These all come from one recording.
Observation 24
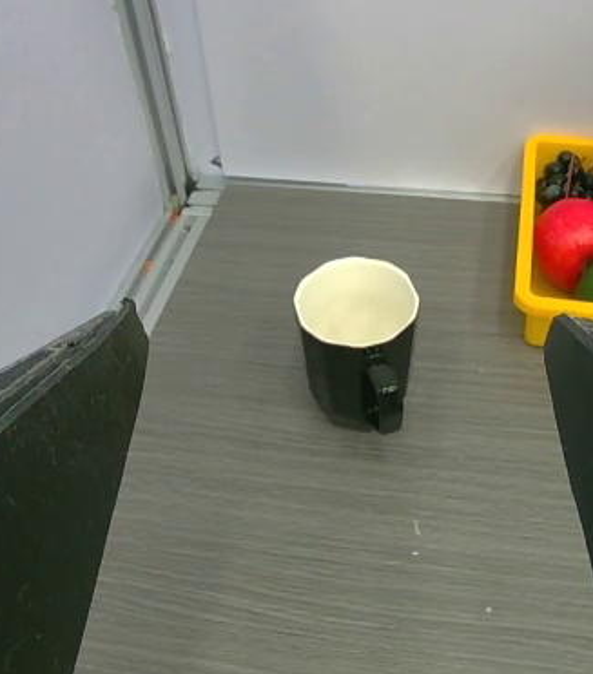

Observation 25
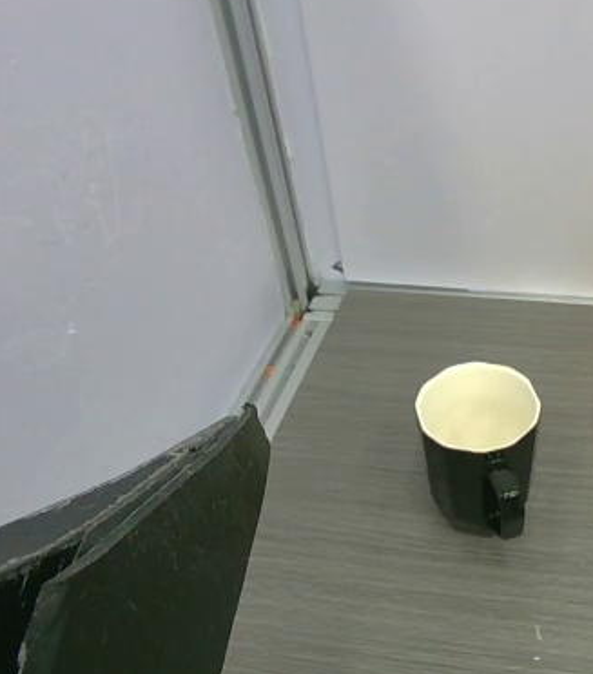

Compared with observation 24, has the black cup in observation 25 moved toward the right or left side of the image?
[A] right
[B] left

[A]

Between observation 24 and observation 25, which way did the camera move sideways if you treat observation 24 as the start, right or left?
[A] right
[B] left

[B]

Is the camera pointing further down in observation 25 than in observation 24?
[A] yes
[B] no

[B]

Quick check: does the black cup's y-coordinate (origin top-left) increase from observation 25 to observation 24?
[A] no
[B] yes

[A]

